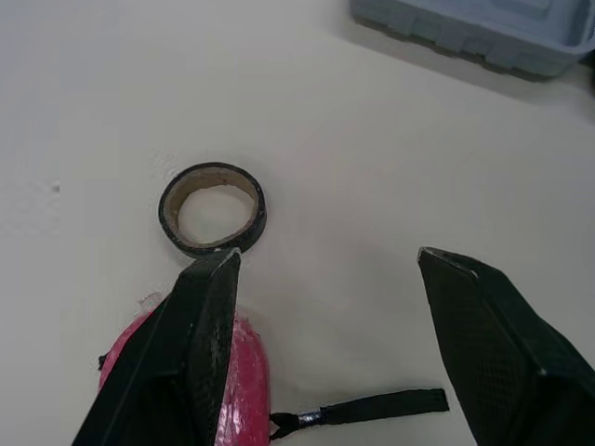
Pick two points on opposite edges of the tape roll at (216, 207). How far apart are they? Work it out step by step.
Actual span ≈ 4.3 cm
Edge pixels: (158, 216), (264, 201)
Span in the image = √((264 − 158)² + (216 − 201)²) = 107 px
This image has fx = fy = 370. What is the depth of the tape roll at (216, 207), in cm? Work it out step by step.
Distance from the camera = focal length × actual span ÷ span in the image = 370 × 4.3 ÷ 107 = 14.9 cm
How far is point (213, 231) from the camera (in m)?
0.153
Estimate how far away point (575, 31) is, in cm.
17.6
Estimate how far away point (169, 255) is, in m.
0.150
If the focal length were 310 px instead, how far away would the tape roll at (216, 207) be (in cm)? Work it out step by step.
Distance from the camera = focal length × actual span ÷ span in the image = 310 × 4.3 ÷ 107 = 12.5 cm
